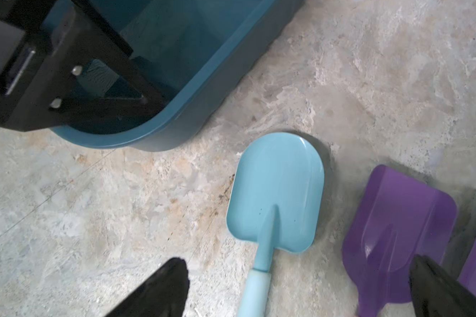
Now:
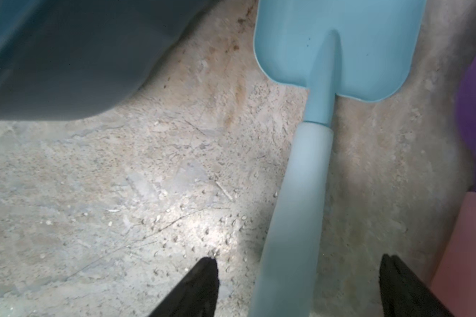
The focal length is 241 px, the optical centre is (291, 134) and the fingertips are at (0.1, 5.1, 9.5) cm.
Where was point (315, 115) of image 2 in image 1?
[260, 264]
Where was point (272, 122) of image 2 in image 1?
[235, 264]
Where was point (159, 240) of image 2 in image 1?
out of view
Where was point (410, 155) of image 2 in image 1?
[321, 287]
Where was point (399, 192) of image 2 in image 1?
[314, 315]
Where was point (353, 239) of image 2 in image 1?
out of view
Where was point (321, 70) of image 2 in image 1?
[266, 231]
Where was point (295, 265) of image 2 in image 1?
out of view
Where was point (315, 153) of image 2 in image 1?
[258, 290]
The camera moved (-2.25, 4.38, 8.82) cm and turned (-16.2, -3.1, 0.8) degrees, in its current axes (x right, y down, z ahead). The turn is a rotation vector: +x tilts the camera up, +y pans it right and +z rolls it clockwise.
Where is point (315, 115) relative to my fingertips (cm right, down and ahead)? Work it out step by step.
In image 1: (260, 264)
Lens distortion: small, but non-square pixels can throw off triangulation
Depth by eye: about 11.0 cm
Right of the camera = (x - centre x) * depth / focal length = (315 - 291) * 11.0 / 241 = 1.1 cm
Down from the camera = (y - centre y) * depth / focal length = (115 - 134) * 11.0 / 241 = -0.9 cm
Offset = (right, down, depth) - fingertips = (1.1, -0.9, 11.0) - (0.1, 5.1, 9.5) = (1.0, -6.0, 1.5) cm
If I closed now, would that point be between the fingertips? no
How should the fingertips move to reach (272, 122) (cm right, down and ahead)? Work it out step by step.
In image 1: (235, 264)
Lens distortion: small, but non-square pixels can throw off triangulation
Depth by eye: about 11.7 cm
Right of the camera = (x - centre x) * depth / focal length = (272 - 291) * 11.7 / 241 = -0.9 cm
Down from the camera = (y - centre y) * depth / focal length = (122 - 134) * 11.7 / 241 = -0.6 cm
Offset = (right, down, depth) - fingertips = (-0.9, -0.6, 11.7) - (0.1, 5.1, 9.5) = (-1.0, -5.7, 2.2) cm
If I closed now, would that point be between the fingertips? no
